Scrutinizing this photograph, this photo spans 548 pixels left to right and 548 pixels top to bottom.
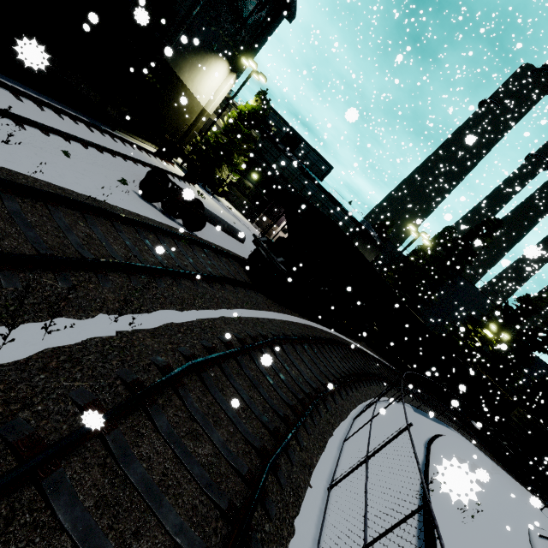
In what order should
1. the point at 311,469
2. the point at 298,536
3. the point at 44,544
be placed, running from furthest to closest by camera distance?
the point at 311,469, the point at 298,536, the point at 44,544

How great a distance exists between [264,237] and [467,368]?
2789cm

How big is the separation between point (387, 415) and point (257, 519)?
10.2m

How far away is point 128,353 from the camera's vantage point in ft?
14.5

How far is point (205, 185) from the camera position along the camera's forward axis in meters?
24.2

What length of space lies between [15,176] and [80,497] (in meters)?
6.47

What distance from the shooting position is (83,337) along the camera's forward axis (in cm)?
413

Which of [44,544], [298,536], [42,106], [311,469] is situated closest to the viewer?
[44,544]

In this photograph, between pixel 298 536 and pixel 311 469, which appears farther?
pixel 311 469

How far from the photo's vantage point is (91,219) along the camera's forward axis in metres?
6.52

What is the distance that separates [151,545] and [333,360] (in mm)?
10236

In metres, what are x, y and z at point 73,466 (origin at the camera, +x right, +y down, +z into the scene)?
(-2.05, 1.96, 2.79)

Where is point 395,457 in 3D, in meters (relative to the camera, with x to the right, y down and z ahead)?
(4.06, 6.16, 9.19)

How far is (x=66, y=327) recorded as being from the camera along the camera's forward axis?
12.1ft

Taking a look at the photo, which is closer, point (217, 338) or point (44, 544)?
point (44, 544)

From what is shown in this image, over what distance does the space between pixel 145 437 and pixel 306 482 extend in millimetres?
3340

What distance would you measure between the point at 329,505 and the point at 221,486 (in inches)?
106

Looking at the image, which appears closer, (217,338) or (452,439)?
(217,338)

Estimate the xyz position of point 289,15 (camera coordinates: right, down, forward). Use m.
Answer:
(1.30, -21.13, 22.42)

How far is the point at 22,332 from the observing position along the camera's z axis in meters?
3.55

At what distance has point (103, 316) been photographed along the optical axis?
4.71m

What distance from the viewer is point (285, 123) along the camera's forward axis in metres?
29.7

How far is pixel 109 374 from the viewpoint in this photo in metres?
3.85
